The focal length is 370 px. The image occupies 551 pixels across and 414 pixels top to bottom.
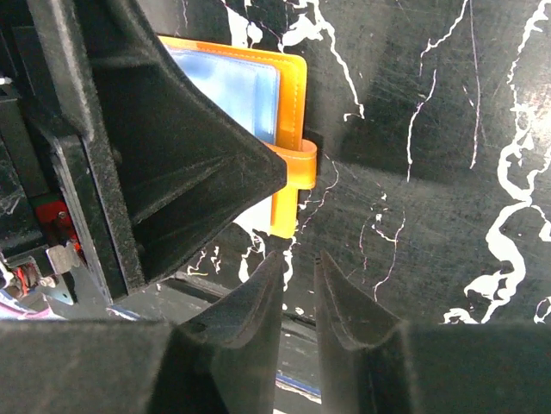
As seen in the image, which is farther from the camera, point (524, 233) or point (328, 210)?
point (328, 210)

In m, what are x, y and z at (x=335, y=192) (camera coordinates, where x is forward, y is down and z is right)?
(0.204, -0.008, 0.033)

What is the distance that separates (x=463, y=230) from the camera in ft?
0.603

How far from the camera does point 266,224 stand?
221 millimetres

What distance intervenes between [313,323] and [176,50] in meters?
0.200

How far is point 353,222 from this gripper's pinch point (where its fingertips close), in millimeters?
72

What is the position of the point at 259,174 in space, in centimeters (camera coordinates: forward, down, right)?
(14.7, -1.3, -0.6)

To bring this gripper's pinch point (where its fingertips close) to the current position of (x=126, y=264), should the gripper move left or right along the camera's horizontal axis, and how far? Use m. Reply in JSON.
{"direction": "left", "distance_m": 0.050}

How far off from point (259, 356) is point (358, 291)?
41mm

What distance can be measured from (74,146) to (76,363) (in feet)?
0.212

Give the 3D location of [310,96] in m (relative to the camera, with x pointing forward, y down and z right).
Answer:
(0.181, -0.054, 0.017)

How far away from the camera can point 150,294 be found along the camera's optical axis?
1.145 ft

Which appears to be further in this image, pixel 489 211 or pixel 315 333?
pixel 315 333

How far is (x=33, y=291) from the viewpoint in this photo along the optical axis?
1.466ft

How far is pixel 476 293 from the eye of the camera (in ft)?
0.657

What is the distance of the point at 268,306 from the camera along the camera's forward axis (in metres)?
0.090

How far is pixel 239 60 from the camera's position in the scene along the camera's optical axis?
179mm

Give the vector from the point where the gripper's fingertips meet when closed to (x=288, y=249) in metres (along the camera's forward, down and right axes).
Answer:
(0.093, 0.007, 0.000)

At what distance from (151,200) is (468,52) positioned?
13.1 cm

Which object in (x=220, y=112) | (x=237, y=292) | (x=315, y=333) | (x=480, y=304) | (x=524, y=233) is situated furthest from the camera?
(x=315, y=333)

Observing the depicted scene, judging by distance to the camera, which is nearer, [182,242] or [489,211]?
[182,242]

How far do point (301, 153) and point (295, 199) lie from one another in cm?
3.6

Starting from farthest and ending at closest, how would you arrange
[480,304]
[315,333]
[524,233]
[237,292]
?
[315,333] > [480,304] > [524,233] > [237,292]

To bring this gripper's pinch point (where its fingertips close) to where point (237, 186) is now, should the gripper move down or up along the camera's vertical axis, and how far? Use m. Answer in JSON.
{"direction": "up", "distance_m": 0.028}

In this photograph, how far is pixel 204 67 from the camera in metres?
0.185

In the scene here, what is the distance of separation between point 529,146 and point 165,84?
14.6cm

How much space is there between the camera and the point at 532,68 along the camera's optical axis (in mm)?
137
